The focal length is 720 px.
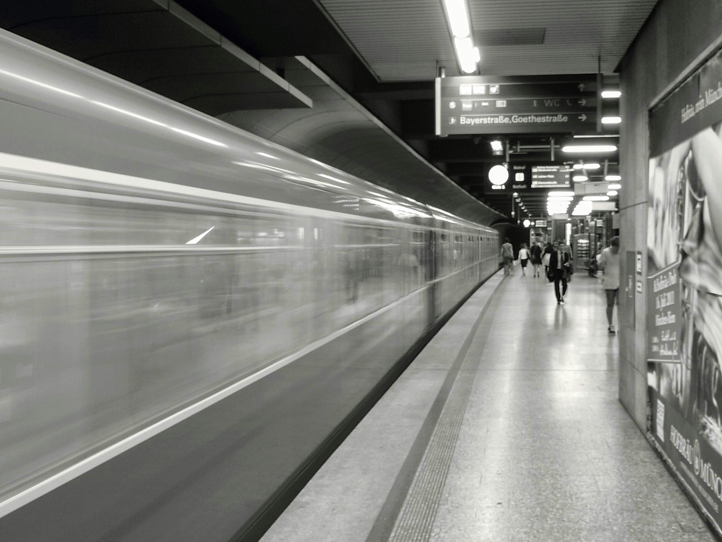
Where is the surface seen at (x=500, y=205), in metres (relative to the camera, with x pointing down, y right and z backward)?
(-4.03, 8.68, -44.51)

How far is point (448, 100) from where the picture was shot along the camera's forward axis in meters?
7.46

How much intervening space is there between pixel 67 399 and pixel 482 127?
5889mm

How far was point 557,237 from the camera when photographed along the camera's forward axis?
139 ft

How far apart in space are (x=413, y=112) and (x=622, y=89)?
343 inches

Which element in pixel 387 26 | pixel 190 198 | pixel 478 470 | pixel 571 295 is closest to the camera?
pixel 190 198

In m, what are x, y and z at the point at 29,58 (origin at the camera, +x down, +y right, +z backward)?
(-0.63, -0.99, -2.25)

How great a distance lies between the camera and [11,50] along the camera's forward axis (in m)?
2.18

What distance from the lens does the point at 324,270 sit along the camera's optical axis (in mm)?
5189

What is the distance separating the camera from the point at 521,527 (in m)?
3.85

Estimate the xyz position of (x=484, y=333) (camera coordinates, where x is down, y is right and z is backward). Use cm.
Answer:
(102, 203, -1173)

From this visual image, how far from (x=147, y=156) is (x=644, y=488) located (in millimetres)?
3491

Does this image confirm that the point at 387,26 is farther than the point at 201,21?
No

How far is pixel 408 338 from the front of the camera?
9.13 metres

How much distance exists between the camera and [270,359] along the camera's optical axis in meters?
4.08

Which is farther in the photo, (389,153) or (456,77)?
(389,153)

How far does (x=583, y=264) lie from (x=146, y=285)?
119 ft

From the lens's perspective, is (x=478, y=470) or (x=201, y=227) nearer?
(x=201, y=227)

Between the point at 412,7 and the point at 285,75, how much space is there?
4743mm

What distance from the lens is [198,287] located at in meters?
3.10

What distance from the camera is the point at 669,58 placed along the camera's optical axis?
467 centimetres

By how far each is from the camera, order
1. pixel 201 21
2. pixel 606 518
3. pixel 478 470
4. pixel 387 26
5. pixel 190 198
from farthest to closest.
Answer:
pixel 201 21 > pixel 387 26 > pixel 478 470 > pixel 606 518 > pixel 190 198

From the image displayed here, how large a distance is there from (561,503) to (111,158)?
314 cm
